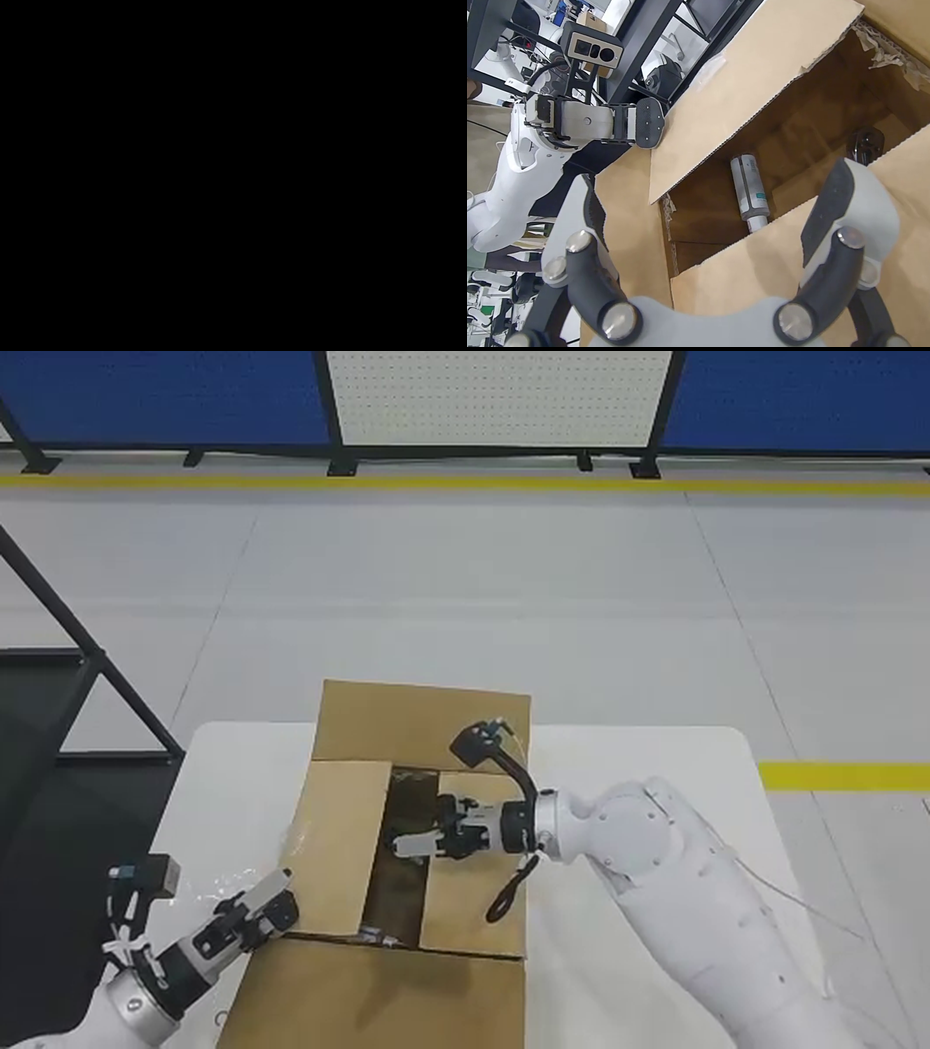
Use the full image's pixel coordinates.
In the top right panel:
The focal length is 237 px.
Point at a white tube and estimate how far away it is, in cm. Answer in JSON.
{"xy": [748, 195], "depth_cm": 30.9}
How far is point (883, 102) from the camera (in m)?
0.26
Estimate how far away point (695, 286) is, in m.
0.18
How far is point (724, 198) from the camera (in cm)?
32.0
